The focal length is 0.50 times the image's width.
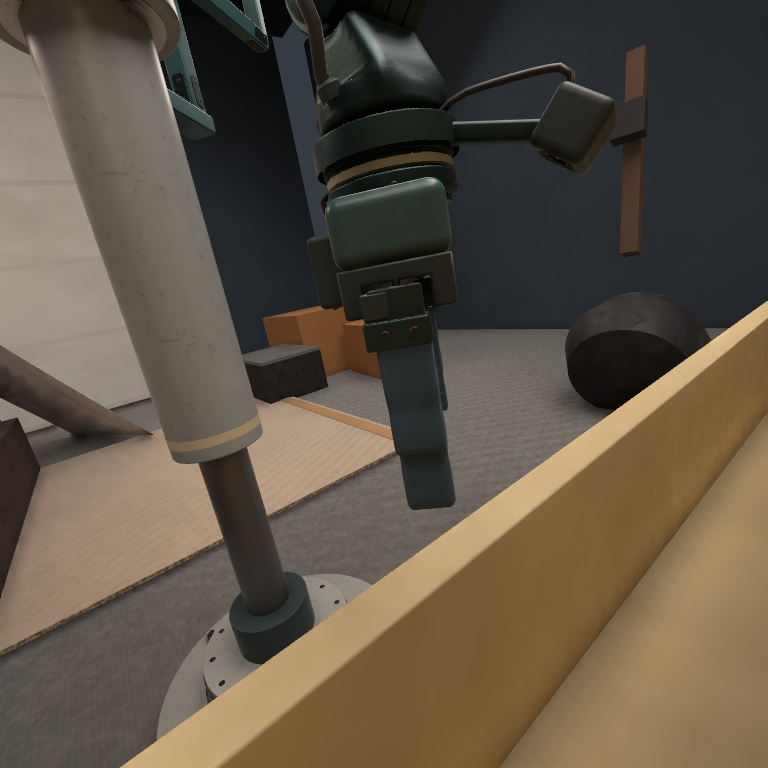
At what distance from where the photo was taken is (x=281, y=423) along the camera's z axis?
6.210ft

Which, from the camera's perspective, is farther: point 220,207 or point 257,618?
point 220,207

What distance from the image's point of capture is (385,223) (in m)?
0.152

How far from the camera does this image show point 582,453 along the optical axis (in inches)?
11.93

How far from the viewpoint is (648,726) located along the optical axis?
0.869 ft

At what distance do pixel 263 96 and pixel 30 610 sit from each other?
4395 millimetres

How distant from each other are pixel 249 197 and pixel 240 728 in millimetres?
4346

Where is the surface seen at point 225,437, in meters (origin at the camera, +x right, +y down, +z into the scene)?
(-0.191, 0.065, 0.482)

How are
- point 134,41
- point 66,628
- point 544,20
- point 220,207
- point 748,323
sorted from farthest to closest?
point 220,207 → point 544,20 → point 66,628 → point 748,323 → point 134,41

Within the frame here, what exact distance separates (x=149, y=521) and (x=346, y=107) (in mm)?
1361

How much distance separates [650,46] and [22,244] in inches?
150.57

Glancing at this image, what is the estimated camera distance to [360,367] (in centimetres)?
263.9

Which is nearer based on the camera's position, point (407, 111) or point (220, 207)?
point (407, 111)

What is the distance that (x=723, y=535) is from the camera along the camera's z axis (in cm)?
40.9

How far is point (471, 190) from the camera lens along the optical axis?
312.1cm

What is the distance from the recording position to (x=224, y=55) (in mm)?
3589

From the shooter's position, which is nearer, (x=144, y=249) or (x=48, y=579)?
(x=144, y=249)

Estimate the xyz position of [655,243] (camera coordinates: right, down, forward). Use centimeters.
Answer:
(154.8, -80.1, 227.7)

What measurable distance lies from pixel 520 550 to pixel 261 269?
13.627 ft

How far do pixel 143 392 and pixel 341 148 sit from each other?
343.5cm

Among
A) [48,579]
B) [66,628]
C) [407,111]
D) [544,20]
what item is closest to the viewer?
[407,111]

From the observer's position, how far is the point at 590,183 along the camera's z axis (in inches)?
96.36

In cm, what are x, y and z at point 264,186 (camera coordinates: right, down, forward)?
(-117.3, -193.8, 391.9)
